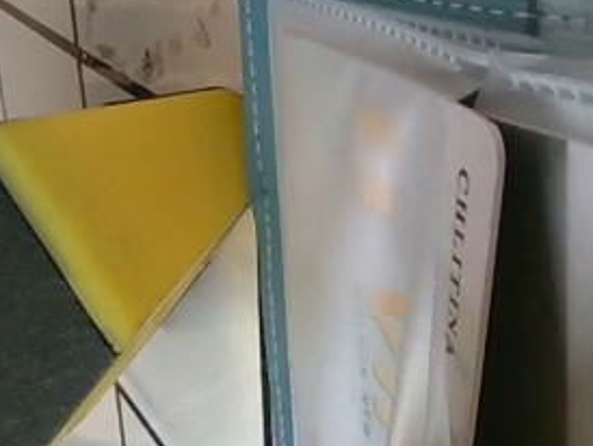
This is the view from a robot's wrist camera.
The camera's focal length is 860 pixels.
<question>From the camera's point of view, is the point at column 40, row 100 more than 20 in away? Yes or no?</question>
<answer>no</answer>
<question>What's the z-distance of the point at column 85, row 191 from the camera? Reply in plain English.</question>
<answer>Estimated at 4.8 in.</answer>
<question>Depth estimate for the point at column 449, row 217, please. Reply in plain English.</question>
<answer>Estimated at 3.0 in.</answer>
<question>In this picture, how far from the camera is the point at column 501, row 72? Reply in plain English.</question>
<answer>It's 2.8 in away.</answer>
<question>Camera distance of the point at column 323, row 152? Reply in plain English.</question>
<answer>Close to 4.0 in.</answer>
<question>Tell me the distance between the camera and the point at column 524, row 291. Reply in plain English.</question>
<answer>Somewhere near 2.9 in.</answer>
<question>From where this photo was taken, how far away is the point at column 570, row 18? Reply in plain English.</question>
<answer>Maybe 2.9 in.</answer>
